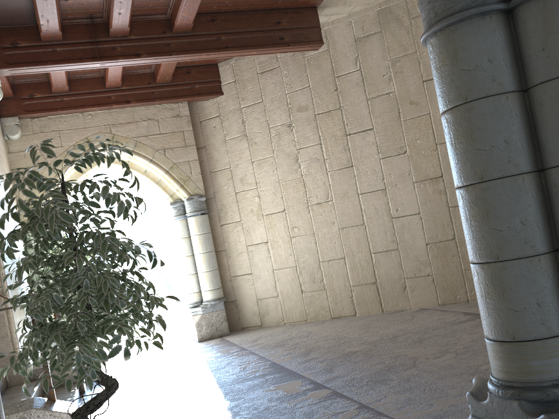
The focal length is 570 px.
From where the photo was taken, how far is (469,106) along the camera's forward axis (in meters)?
1.64

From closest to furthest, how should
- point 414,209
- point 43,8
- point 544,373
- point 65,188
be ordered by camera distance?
point 544,373, point 65,188, point 43,8, point 414,209

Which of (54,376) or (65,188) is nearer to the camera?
(54,376)

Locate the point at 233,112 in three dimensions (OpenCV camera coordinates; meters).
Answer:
(-0.57, -1.20, 7.14)

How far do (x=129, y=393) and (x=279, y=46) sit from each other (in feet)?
11.9

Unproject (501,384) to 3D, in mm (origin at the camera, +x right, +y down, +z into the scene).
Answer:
(653, 515, 1657)

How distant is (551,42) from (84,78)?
19.8ft

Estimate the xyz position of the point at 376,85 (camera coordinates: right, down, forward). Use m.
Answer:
(1.07, -1.36, 6.34)

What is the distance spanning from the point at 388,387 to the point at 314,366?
3.39 feet

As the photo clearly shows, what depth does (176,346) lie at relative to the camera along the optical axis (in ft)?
22.6

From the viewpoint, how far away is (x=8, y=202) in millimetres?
2386

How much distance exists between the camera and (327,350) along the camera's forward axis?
192 inches

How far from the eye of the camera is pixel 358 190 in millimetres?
6463

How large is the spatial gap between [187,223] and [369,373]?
12.6 ft

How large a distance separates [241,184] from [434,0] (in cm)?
551

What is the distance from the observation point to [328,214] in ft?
21.7

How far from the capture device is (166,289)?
8.64 metres

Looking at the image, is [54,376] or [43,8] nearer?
[54,376]

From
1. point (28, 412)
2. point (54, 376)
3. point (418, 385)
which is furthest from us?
point (418, 385)

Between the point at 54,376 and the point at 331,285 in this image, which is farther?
the point at 331,285

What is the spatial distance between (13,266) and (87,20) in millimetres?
2318

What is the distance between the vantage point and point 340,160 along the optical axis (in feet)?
21.5

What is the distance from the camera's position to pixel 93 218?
257cm
